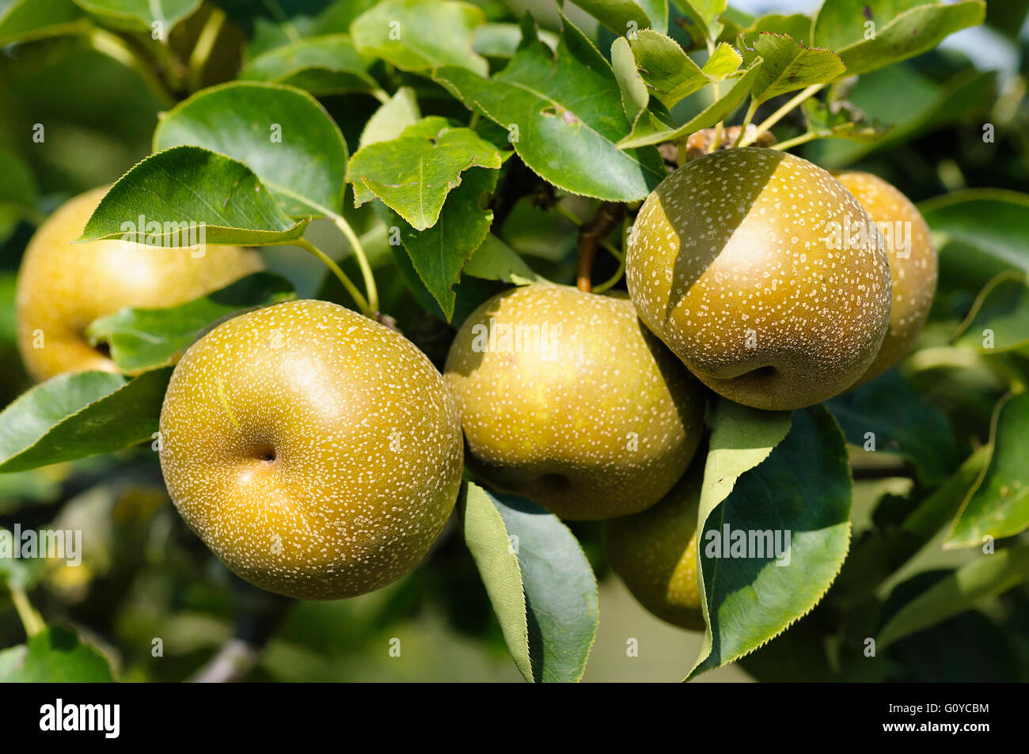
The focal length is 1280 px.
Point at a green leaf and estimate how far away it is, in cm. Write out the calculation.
Pixel: (774, 511)
Edge pixels: (696, 676), (823, 408)
Span in pixels = sqrt((823 - 696)**2 + (676 - 408)**2) = 297 px
Actual span ~ 8.2 cm
Depth = focal length * actual span / span in pixels = 1280 * 8.2 / 297 = 35.3 cm
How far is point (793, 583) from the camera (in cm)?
34.8
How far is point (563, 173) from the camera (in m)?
0.34
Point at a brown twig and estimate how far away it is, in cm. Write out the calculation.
Pixel: (595, 239)
Edge pixels: (579, 288), (611, 202)
Span in pixels = sqrt((611 - 579)**2 + (288 - 202)**2) = 92 px
Actual span ~ 2.7 cm
Depth = focal length * actual span / span in pixels = 1280 * 2.7 / 92 = 37.6 cm
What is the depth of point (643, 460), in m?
0.34
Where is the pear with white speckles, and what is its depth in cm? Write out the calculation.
Pixel: (311, 448)
Edge pixels: (185, 354), (432, 541)
Span in pixels = sqrt((432 - 185)**2 + (541 - 354)**2) = 310 px
Actual span ~ 7.7 cm
Depth = focal length * actual span / span in pixels = 1280 * 7.7 / 310 = 31.8 cm
